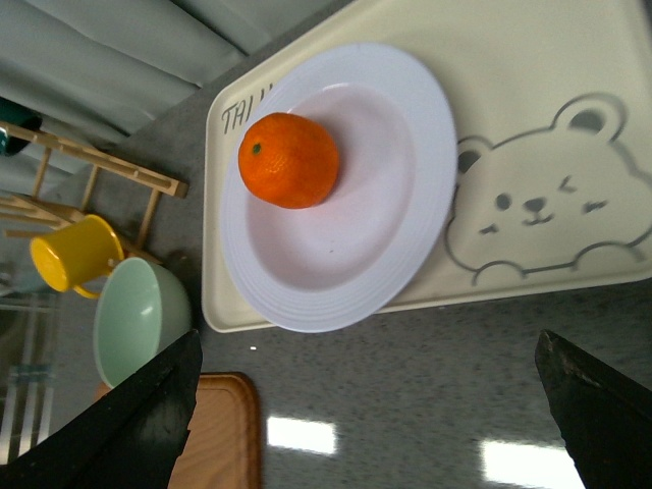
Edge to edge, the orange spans 7.7 centimeters.
